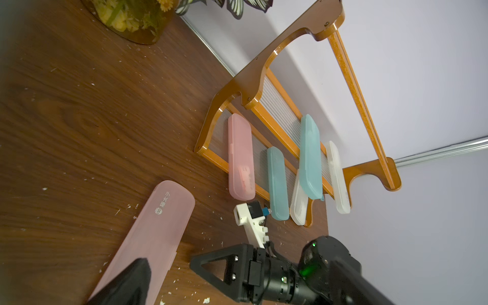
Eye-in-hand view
<question>Is advancing the gripper 200 millimeters enough to take its fingertips past the pink pencil case located at column 241, row 161?
[A] No
[B] Yes</question>
<answer>[A] No</answer>
<question>Is the teal pencil case located at column 278, row 195 more than 200 millimeters distant from the gripper fingertips along a straight line?
[A] Yes
[B] No</question>
<answer>[A] Yes</answer>
